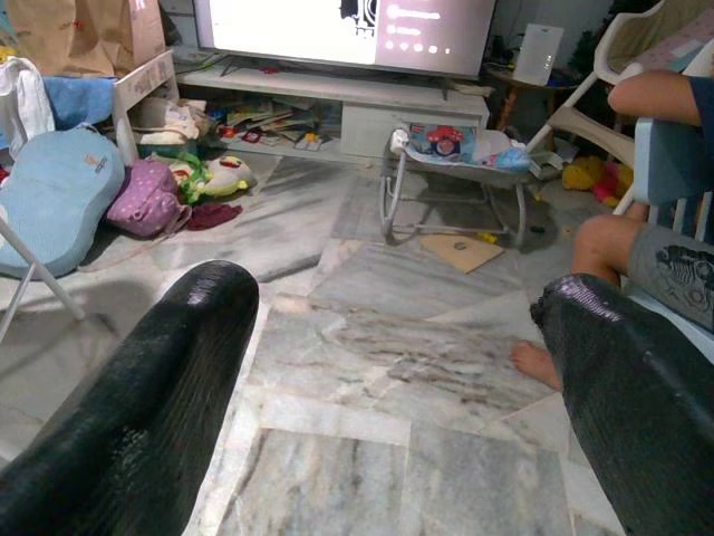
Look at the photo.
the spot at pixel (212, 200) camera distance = 5 ft
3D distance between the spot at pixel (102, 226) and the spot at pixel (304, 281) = 2 ft
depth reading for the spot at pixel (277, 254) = 4 ft
